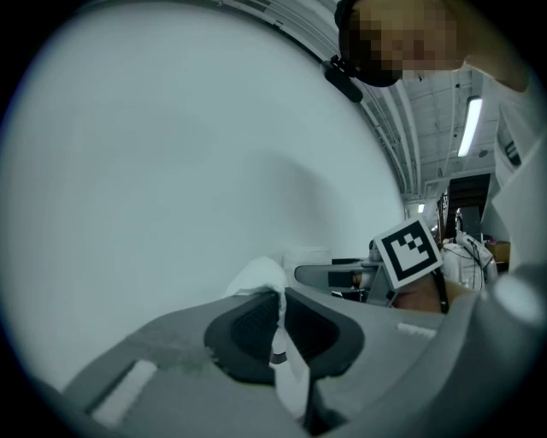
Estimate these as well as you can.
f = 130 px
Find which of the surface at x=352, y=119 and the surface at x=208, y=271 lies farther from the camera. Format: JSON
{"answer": "surface at x=352, y=119"}
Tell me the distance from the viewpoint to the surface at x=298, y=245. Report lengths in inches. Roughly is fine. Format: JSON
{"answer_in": 11}
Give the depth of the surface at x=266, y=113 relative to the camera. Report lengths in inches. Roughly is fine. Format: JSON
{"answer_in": 10}
